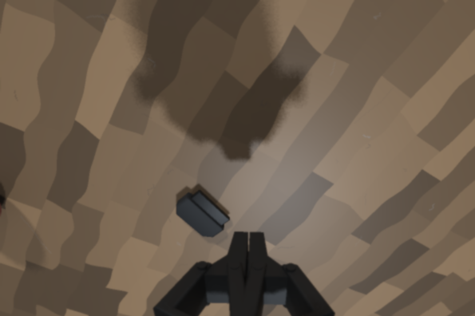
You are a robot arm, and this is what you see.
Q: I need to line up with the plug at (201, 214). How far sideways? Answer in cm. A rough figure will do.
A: 4 cm to the left.
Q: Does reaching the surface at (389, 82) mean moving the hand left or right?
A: Right.
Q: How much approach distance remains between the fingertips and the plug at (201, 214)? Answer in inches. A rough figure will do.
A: 2 in.
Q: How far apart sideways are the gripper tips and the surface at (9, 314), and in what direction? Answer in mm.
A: 244 mm to the left.
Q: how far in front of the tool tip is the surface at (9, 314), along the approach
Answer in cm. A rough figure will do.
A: 6 cm.
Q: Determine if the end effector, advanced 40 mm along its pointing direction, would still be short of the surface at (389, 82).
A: Yep.
